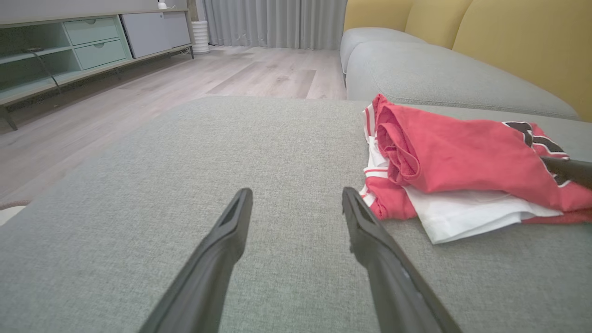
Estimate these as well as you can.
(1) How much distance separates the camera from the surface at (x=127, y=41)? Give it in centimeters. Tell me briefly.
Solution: The camera is separated from the surface at (x=127, y=41) by 167.1 cm.
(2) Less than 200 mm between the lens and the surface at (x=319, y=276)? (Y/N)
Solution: Y
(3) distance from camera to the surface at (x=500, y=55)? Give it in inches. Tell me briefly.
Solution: Relative to the camera, the surface at (x=500, y=55) sits at a depth of 35.5 in.
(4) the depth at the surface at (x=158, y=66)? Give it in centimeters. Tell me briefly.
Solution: The depth of the surface at (x=158, y=66) is 219.7 cm.
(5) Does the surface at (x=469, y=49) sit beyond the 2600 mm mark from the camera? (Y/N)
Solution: N
